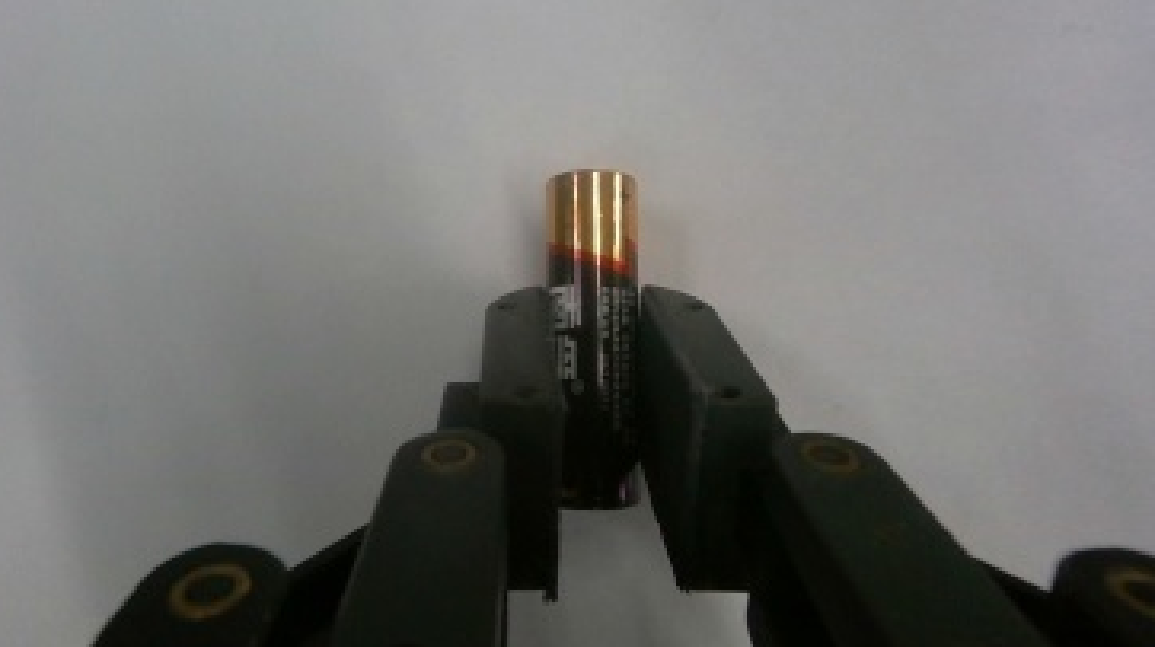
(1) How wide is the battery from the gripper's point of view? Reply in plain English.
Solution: 0.4 inches wide.
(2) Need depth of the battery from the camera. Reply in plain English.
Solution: Estimated at 3.5 inches.
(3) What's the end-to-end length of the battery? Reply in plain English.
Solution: My estimate is 1.7 inches.
